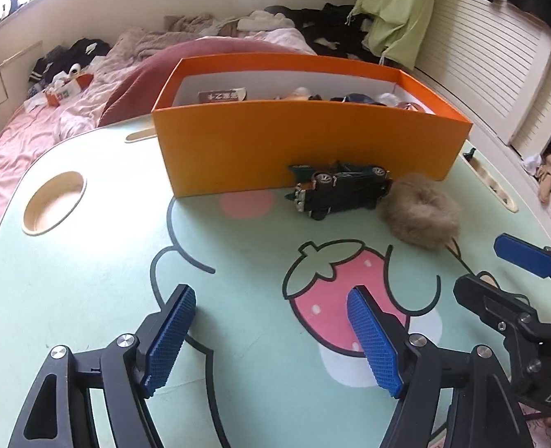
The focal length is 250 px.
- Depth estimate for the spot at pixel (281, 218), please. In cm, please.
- Roughly 16.0 cm.
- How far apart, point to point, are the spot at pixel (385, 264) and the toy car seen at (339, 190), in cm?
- Roughly 5.3 cm.
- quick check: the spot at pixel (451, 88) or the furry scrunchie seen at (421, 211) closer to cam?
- The furry scrunchie seen at (421, 211).
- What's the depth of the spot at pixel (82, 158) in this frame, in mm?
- Roughly 197 mm.
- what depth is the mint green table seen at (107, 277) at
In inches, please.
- Roughly 4.8 in.
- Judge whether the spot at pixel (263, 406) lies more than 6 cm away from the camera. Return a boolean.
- True
